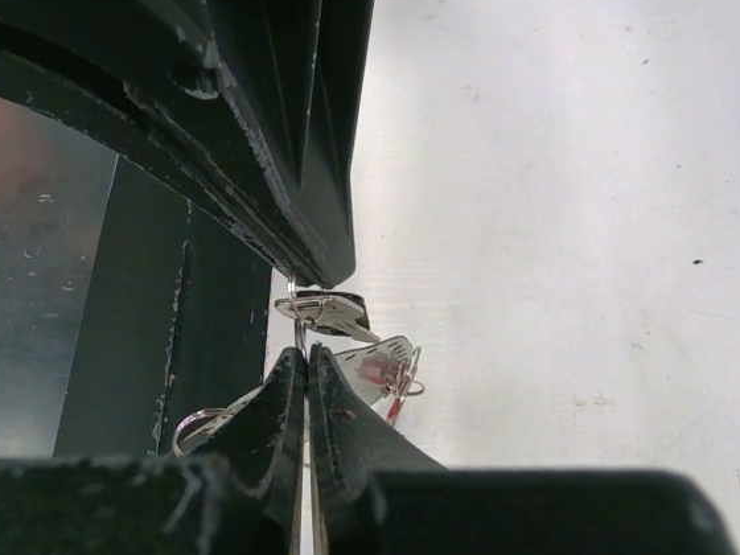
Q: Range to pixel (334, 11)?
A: About 13.5 centimeters
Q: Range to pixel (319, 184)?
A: About 14.4 centimeters
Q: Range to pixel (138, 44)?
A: About 8.1 centimeters
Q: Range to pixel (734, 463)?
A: About 33.6 centimeters
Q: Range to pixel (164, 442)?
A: About 33.6 centimeters
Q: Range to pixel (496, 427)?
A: About 34.3 centimeters
